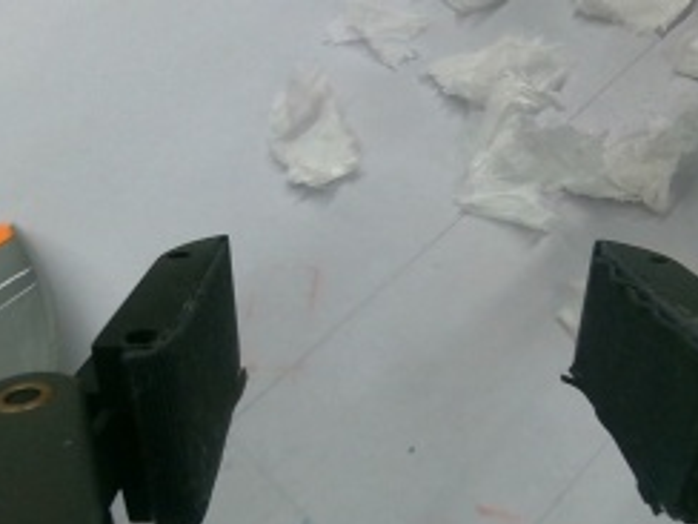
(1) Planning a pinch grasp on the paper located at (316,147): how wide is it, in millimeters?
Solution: Roughly 33 millimeters
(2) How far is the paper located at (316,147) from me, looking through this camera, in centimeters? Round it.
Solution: Roughly 26 centimeters
